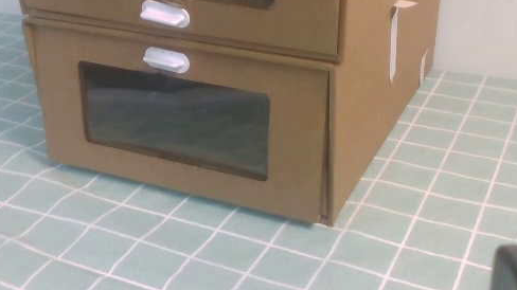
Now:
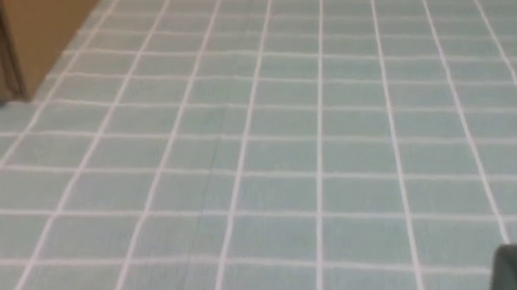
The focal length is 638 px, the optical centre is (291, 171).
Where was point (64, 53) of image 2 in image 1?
[361, 179]
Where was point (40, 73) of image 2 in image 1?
[343, 201]
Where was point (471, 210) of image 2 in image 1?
out of view
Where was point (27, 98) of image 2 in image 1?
[330, 223]
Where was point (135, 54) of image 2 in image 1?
[423, 192]
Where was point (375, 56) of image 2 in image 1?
out of view
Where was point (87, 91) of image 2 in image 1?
[379, 226]
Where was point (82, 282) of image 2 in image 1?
out of view
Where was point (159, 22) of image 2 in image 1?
[447, 159]
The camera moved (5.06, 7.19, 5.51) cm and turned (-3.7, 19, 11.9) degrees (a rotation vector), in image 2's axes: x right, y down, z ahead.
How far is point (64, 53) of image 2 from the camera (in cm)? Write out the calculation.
Match in image 1: (361, 179)
Lens distortion: small
With the camera's turn undone = (361, 179) rotated by (3.7, -19, -11.9) degrees = (144, 145)
Shift in y = 145 - 53 = 92 px
Pixels from centre = 145 - 171 = -26 px
Depth = (focal length * move down - pixels from centre * move ahead) / shift = (638 * 7.19 - (-26) * 5.51) / 92 = (4587.22 - (-143.26)) / 92 = 4730.48 / 92 = 51.4 cm
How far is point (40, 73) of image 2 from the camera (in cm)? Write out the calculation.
Match in image 1: (343, 201)
Lens distortion: small
With the camera's turn undone = (343, 201) rotated by (3.7, -19, -11.9) degrees = (130, 171)
Shift in y = 171 - 73 = 98 px
Pixels from centre = 171 - 171 = 0 px
Depth = (focal length * move down - pixels from centre * move ahead) / shift = (638 * 7.19 - 0 * 5.51) / 98 = (4587.22 - 0) / 98 = 4587.22 / 98 = 46.8 cm
